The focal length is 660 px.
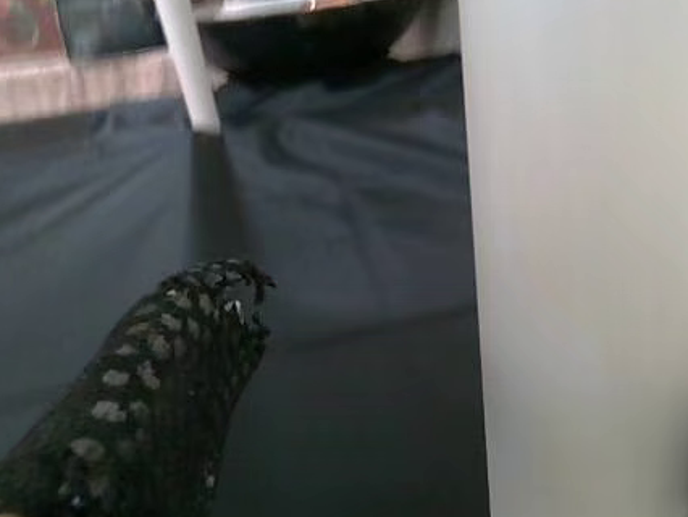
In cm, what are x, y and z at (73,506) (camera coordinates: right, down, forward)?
(-2.2, 2.1, 5.8)

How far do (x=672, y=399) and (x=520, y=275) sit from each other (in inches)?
0.89

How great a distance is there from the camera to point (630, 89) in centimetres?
5.8

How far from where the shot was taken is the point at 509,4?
0.060 m

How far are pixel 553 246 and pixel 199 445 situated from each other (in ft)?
0.140

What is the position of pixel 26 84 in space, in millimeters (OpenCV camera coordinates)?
(-509, -281, 1100)

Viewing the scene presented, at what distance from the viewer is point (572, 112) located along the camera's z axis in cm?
6.0

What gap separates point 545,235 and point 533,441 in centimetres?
2.7

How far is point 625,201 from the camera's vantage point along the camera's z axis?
62 millimetres

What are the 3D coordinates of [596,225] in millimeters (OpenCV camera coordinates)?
(25, -3, 64)

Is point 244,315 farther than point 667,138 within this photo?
Yes

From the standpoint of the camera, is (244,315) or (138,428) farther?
(244,315)

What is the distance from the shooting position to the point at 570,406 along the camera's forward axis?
7.4cm

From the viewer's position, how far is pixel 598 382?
0.234 feet

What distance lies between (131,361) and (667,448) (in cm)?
6.1

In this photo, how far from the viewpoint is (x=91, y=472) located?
5.9 centimetres

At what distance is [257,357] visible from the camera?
0.096m

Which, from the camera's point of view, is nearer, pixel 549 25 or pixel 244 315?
pixel 549 25

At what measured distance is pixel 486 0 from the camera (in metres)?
0.062
